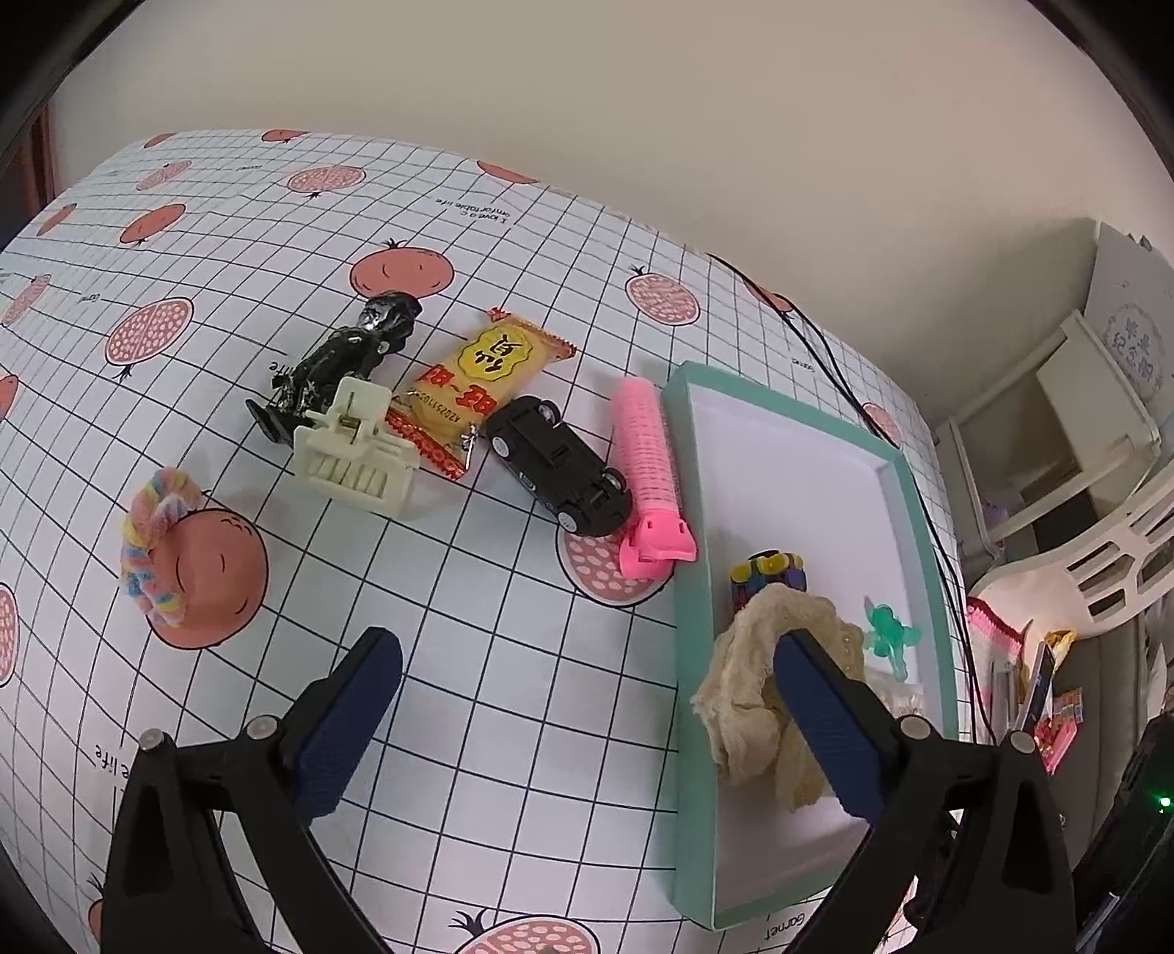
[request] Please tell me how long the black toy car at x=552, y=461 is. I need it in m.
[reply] I'd say 0.075 m.
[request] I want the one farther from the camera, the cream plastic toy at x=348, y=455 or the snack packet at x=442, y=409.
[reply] The snack packet.
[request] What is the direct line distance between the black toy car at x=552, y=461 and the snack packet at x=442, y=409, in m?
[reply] 0.054 m
